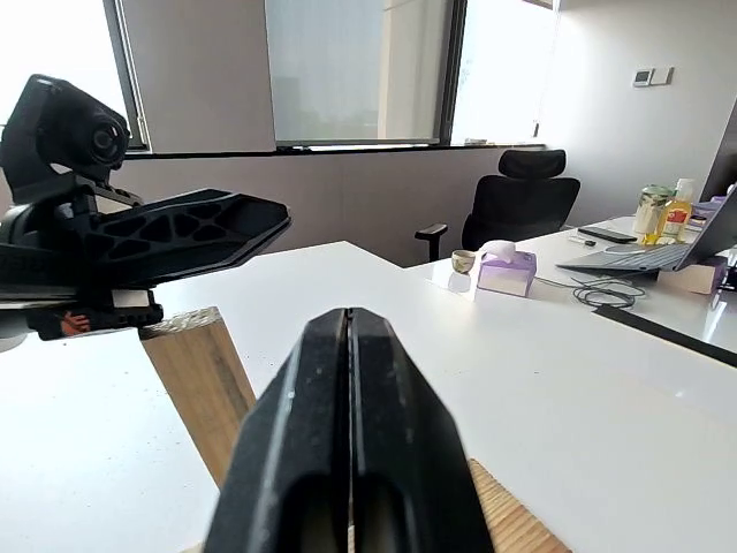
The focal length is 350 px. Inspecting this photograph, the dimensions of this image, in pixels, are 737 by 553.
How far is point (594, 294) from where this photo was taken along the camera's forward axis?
673mm

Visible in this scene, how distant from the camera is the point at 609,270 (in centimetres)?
76.7

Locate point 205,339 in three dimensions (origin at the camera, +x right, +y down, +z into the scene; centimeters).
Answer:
(-6.9, 1.9, 15.7)

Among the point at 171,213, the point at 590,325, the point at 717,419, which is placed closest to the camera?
the point at 171,213

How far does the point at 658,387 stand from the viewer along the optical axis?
0.43m

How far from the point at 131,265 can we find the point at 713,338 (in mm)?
745

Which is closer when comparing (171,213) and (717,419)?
(171,213)

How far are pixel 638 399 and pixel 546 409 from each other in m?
0.12

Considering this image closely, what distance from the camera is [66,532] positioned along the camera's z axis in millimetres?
283

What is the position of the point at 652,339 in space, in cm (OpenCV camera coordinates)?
(44.5, 6.5, 52.9)

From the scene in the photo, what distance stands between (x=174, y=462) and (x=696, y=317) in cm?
80.0

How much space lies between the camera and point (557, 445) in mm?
358

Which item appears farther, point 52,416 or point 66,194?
point 52,416

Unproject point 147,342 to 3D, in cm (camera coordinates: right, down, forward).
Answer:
(-9.1, 2.0, 15.1)

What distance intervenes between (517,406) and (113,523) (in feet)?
1.36

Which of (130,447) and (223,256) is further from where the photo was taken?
(130,447)

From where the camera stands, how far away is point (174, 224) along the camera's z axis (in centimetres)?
13.1

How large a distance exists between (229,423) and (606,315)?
646mm

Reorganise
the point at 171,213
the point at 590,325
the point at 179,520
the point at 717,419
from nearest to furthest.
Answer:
1. the point at 171,213
2. the point at 179,520
3. the point at 717,419
4. the point at 590,325

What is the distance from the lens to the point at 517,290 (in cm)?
69.4

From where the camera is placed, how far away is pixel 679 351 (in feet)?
1.64

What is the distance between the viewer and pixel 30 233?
0.433 feet

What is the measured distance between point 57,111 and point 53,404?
43.6 centimetres
